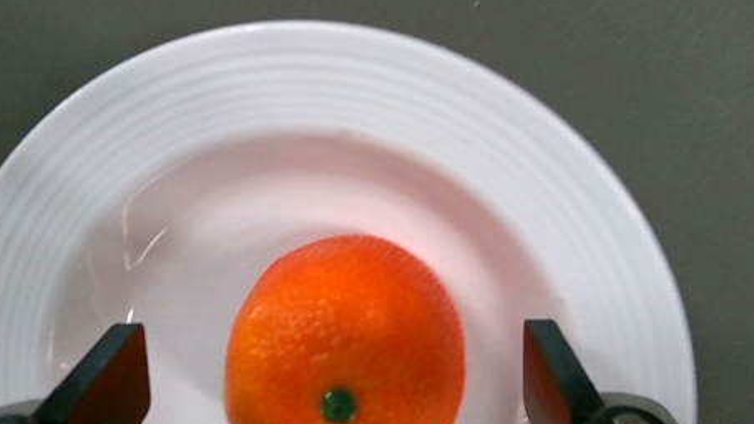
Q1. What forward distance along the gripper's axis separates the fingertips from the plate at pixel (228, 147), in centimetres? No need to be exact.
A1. 3 cm

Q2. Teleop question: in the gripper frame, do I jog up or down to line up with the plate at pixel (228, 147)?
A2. up

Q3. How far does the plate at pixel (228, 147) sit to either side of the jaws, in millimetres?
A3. 35 mm to the left

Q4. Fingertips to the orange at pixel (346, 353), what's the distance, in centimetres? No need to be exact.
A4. 1 cm

